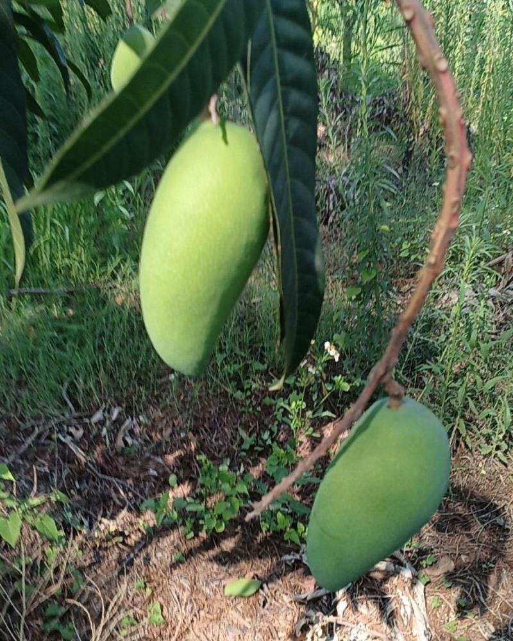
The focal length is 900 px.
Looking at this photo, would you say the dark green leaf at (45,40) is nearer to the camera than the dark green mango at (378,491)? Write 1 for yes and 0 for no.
0
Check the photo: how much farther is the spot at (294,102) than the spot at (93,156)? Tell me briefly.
It's 72 mm farther away.
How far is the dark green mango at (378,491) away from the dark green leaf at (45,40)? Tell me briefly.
Straight line: 453 mm.
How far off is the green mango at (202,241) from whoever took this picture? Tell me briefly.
I'd say 472 mm.
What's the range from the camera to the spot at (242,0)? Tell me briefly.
The camera is 443 mm from the spot at (242,0).
